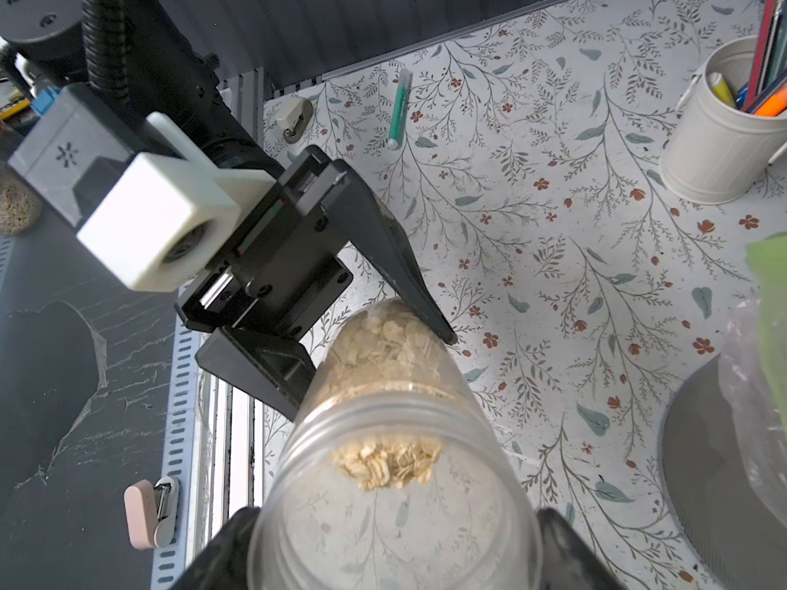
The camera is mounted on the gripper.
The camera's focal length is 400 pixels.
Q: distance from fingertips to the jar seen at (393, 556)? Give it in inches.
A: 0.2 in
